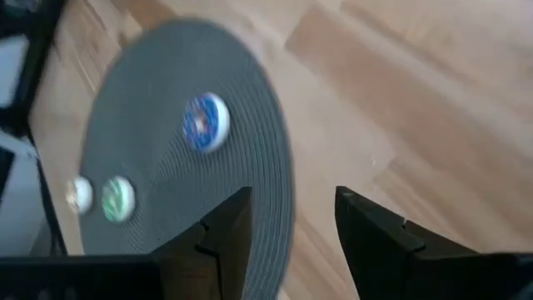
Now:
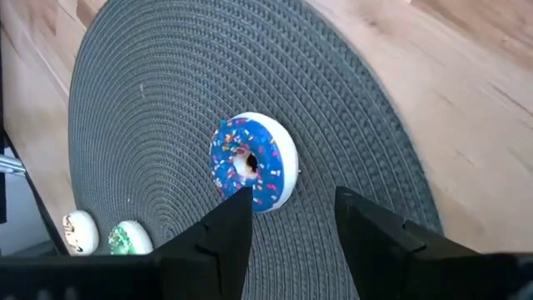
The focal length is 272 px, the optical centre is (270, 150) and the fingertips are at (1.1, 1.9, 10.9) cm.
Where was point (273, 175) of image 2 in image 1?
[213, 125]
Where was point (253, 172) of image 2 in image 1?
[204, 128]
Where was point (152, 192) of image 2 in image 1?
[142, 155]
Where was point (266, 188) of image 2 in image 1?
[208, 133]
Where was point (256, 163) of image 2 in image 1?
[206, 121]
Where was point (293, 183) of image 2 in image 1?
[226, 132]
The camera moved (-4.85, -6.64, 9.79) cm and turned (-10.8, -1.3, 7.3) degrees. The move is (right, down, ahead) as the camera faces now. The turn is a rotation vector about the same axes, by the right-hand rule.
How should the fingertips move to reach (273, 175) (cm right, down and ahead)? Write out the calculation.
Match in image 1: (213, 125)
Lens distortion: small
Corrected for the turn = (213, 125) rotated by (10.8, 1.3, -7.3) degrees = (212, 80)
Shift in y = 80 − 175 = -95 px
Pixels from centre = 80 − 150 = -70 px
Depth = (focal length × move down − pixels from centre × move ahead) ÷ shift = (272 × (-6.64) − (-70) × 9.79) ÷ (-95) = (-1806.08 − (-685.3)) ÷ (-95) = -1120.78 ÷ (-95) = 11.8 cm
Right of the camera = (x − centre x) × depth ÷ focal length = (273 − 270) × 11.8 ÷ 272 = 0.1 cm
Down from the camera = (y − centre y) × depth ÷ focal length = (175 − 150) × 11.8 ÷ 272 = 1.1 cm
Offset = (right, down, depth) − fingertips = (0.1, 1.1, 11.8) − (1.1, 1.9, 10.9) = (-1.0, -0.8, 0.9) cm
Between the fingers? maybe
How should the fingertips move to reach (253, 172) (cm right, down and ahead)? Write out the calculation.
Match in image 1: (204, 128)
Lens distortion: small
Corrected for the turn = (204, 128) rotated by (10.8, 1.3, -7.3) degrees = (203, 84)
Shift in y = 84 − 172 = -88 px
Pixels from centre = 84 − 150 = -66 px
Depth = (focal length × move down − pixels from centre × move ahead) ÷ shift = (272 × (-6.64) − (-66) × 9.79) ÷ (-88) = (-1806.08 − (-646.14)) ÷ (-88) = -1159.94 ÷ (-88) = 13.2 cm
Right of the camera = (x − centre x) × depth ÷ focal length = (253 − 270) × 13.2 ÷ 272 = -0.8 cm
Down from the camera = (y − centre y) × depth ÷ focal length = (172 − 150) × 13.2 ÷ 272 = 1.1 cm
Offset = (right, down, depth) − fingertips = (-0.8, 1.1, 13.2) − (1.1, 1.9, 10.9) = (-1.9, -0.8, 2.3) cm
Between the fingers? no
